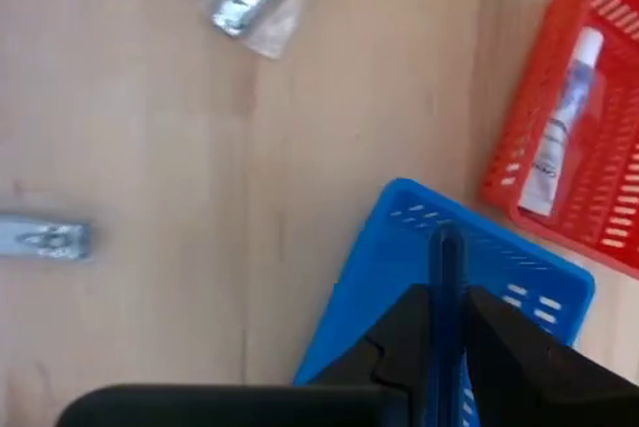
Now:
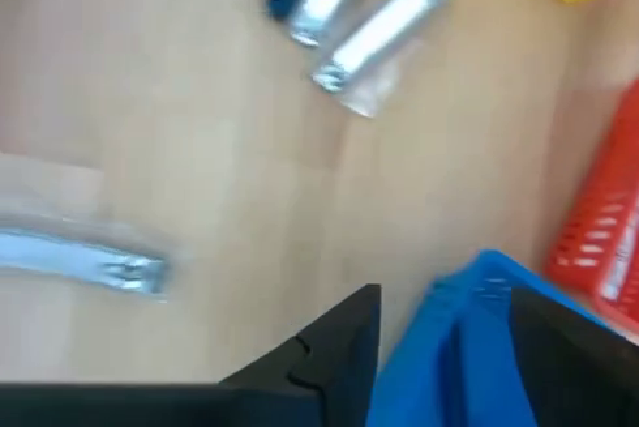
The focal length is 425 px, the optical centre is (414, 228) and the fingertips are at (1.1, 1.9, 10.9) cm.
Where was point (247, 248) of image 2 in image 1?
[170, 206]
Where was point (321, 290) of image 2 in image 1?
[255, 240]
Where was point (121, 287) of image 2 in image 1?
[46, 256]
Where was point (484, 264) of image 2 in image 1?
[395, 191]
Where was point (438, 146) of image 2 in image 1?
[356, 82]
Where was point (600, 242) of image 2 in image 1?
[520, 158]
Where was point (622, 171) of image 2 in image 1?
[539, 86]
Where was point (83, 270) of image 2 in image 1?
[4, 243]
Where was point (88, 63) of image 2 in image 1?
out of view
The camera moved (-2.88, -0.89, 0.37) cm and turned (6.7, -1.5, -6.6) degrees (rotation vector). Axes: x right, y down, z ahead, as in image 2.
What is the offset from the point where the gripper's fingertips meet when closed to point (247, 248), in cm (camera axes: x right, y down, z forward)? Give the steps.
In image 1: (170, 206)
Lens distortion: small
Without the rotation = (170, 206) rotated by (-6.7, 1.5, 6.6) degrees = (186, 229)
Parallax in x = 186 − 247 = -61 px
Pixels from centre = 186 − 414 = -228 px
Depth = (focal length × move right − pixels from centre × move ahead) ÷ parallax = (425 × (-2.88) − (-228) × 0.37) ÷ (-61) = (-1224 − (-84.36)) ÷ (-61) = -1139.64 ÷ (-61) = 18.7 cm
Right of the camera = (x − centre x) × depth ÷ focal length = (247 − 414) × 18.7 ÷ 425 = -7.3 cm
Down from the camera = (y − centre y) × depth ÷ focal length = (248 − 228) × 18.7 ÷ 425 = 0.9 cm
From the fingertips = (right, down, depth) − fingertips = (-7.3, 0.9, 18.7) − (1.1, 1.9, 10.9) = (-8.4, -1.0, 7.8) cm
Between the fingers? no
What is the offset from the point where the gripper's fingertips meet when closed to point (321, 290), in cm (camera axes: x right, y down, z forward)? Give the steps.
In image 1: (255, 240)
Lens distortion: small
Without the rotation = (255, 240) rotated by (-6.7, 1.5, 6.6) degrees = (263, 272)
Parallax in x = 263 − 321 = -58 px
Pixels from centre = 263 − 414 = -151 px
Depth = (focal length × move right − pixels from centre × move ahead) ÷ parallax = (425 × (-2.88) − (-151) × 0.37) ÷ (-58) = (-1224 − (-55.87)) ÷ (-58) = -1168.13 ÷ (-58) = 20.1 cm
Right of the camera = (x − centre x) × depth ÷ focal length = (321 − 414) × 20.1 ÷ 425 = -4.4 cm
Down from the camera = (y − centre y) × depth ÷ focal length = (290 − 228) × 20.1 ÷ 425 = 2.9 cm
From the fingertips = (right, down, depth) − fingertips = (-4.4, 2.9, 20.1) − (1.1, 1.9, 10.9) = (-5.5, 1.0, 9.2) cm
Between the fingers? no
